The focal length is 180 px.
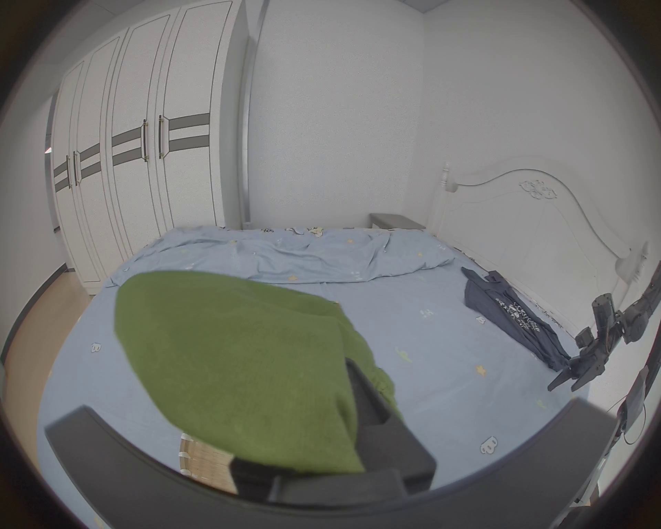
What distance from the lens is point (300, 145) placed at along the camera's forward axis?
1.282 m

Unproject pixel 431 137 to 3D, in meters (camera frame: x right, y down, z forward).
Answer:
(0.900, -1.131, 1.240)

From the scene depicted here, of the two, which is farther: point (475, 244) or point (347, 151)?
point (347, 151)

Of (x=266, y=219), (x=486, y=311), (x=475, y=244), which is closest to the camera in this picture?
(x=486, y=311)

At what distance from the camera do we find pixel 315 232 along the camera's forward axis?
976mm

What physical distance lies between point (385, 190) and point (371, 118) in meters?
0.692

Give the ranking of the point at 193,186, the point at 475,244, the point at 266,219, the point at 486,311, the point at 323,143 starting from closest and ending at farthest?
the point at 486,311 → the point at 193,186 → the point at 475,244 → the point at 323,143 → the point at 266,219

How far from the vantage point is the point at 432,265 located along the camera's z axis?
31.89 inches

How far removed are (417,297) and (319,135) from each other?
1.420 metres

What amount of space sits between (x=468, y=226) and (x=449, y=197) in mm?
274

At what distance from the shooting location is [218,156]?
2.515ft

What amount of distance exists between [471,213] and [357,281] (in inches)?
39.72

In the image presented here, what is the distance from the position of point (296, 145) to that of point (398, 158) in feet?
3.212

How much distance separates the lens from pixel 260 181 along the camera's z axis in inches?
52.95

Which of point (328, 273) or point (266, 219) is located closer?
point (328, 273)

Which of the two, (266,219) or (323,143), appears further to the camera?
(266,219)

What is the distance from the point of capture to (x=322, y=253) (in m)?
0.707

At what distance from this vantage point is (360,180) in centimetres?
155.4

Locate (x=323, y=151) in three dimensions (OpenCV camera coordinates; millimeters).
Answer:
(-58, -955, 1350)

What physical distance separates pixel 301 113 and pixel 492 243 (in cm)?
166.7

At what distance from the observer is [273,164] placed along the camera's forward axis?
4.263ft

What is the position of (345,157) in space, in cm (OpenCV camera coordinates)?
(13.5, -94.2, 141.8)

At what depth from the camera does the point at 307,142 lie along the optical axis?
1283 mm
